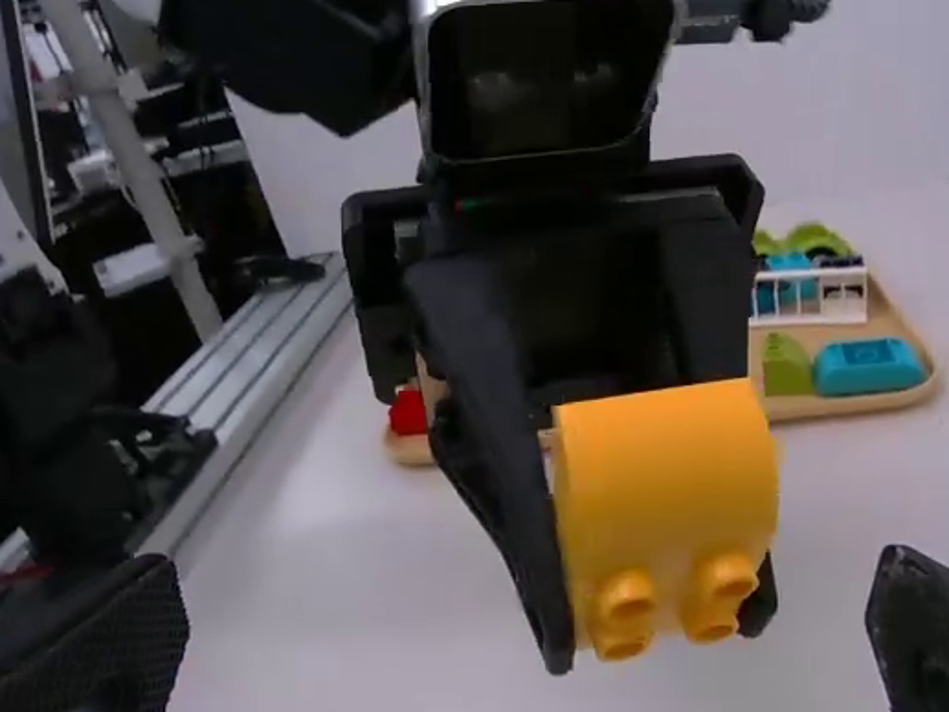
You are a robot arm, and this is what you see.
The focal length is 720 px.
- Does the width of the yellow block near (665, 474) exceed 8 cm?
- No
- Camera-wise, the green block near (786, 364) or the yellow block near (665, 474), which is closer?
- The yellow block
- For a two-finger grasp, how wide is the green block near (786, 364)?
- About 3 cm
